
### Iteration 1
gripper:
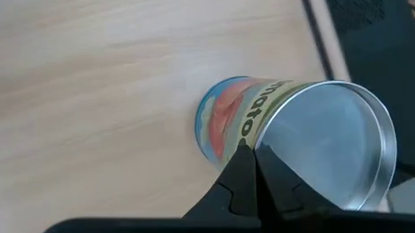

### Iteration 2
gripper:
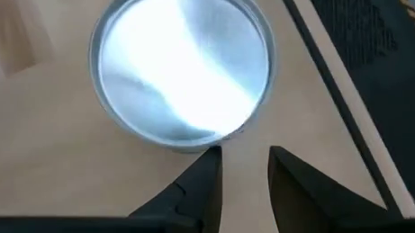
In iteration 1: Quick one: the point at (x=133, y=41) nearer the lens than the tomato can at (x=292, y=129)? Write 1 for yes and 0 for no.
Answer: 0
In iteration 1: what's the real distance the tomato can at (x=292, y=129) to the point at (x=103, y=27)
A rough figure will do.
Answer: 162 millimeters
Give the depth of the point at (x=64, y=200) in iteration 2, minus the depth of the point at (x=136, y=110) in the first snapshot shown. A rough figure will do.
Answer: -32 millimeters
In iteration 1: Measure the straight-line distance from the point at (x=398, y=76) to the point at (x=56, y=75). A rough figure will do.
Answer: 1288 millimeters
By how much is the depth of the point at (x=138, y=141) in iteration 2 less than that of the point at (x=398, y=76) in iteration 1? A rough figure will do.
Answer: 945 millimeters
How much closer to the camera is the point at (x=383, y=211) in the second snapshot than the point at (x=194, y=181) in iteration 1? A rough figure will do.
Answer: 168 millimeters
